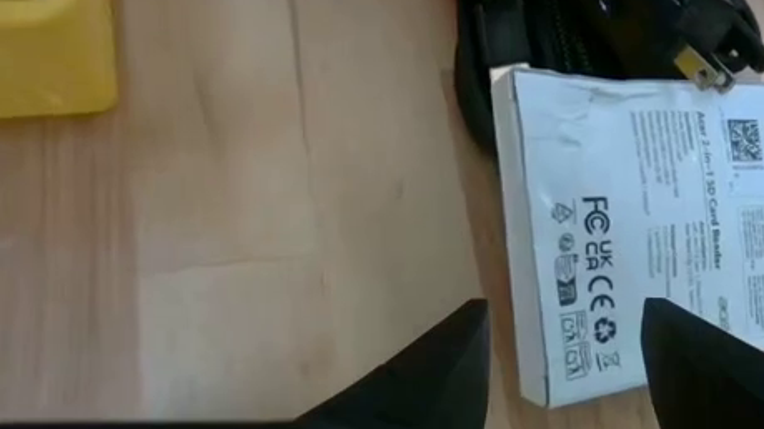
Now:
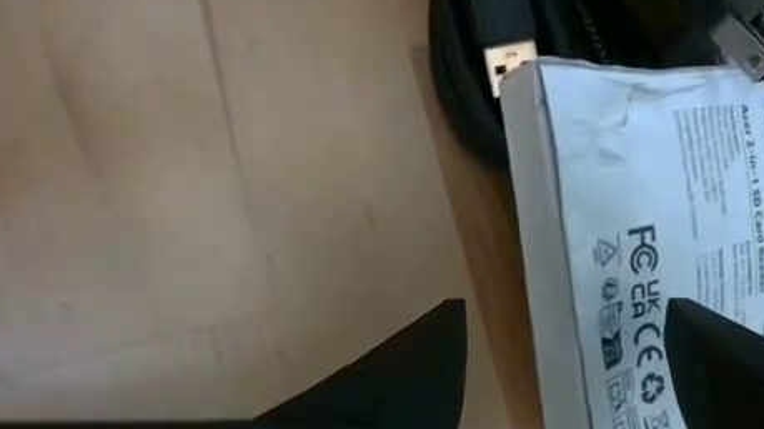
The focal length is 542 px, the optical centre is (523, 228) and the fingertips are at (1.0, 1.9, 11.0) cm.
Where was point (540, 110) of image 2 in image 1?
[512, 103]
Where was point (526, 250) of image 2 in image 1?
[505, 211]
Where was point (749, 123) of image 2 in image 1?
[705, 126]
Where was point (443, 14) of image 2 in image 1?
[463, 45]
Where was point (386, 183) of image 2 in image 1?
[415, 170]
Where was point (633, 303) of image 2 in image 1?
[587, 257]
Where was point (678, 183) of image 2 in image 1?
[632, 167]
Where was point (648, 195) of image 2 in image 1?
[602, 174]
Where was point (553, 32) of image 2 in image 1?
[545, 56]
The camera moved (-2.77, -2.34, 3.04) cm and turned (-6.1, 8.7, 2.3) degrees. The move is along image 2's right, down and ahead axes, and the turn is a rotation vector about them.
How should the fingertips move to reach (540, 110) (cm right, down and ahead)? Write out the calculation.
Match in image 1: (512, 103)
Lens distortion: small
Without the rotation = (512, 103) rotated by (6.1, -8.7, -2.3) degrees = (421, 40)
Parallax in x = 421 − 540 = -119 px
Pixels from centre = 421 − 523 = -102 px
Depth = (focal length × move right − pixels from centre × move ahead) / parallax = (542 × (-2.77) − (-102) × 3.04) / (-119) = (-1501.34 − (-310.08)) / (-119) = -1191.26 / (-119) = 10.0 cm
Right of the camera = (x − centre x) × depth / focal length = (540 − 523) × 10.0 / 542 = 0.3 cm
Down from the camera = (y − centre y) × depth / focal length = (110 − 228) × 10.0 / 542 = -2.2 cm
From the fingertips = (right, down, depth) − fingertips = (0.3, -2.2, 10.0) − (1.0, 1.9, 11.0) = (-0.7, -4.1, -1.0) cm
Between the fingers? no
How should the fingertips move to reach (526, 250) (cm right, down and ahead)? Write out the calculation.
Match in image 1: (505, 211)
Lens distortion: small
Without the rotation = (505, 211) rotated by (6.1, -8.7, -2.3) degrees = (419, 154)
Parallax in x = 419 − 526 = -107 px
Pixels from centre = 419 − 523 = -104 px
Depth = (focal length × move right − pixels from centre × move ahead) / parallax = (542 × (-2.77) − (-104) × 3.04) / (-107) = (-1501.34 − (-316.16)) / (-107) = -1185.18 / (-107) = 11.1 cm
Right of the camera = (x − centre x) × depth / focal length = (526 − 523) × 11.1 / 542 = 0.1 cm
Down from the camera = (y − centre y) × depth / focal length = (250 − 228) × 11.1 / 542 = 0.5 cm
From the fingertips = (right, down, depth) − fingertips = (0.1, 0.5, 11.1) − (1.0, 1.9, 11.0) = (-0.9, -1.4, 0.1) cm
Between the fingers? maybe
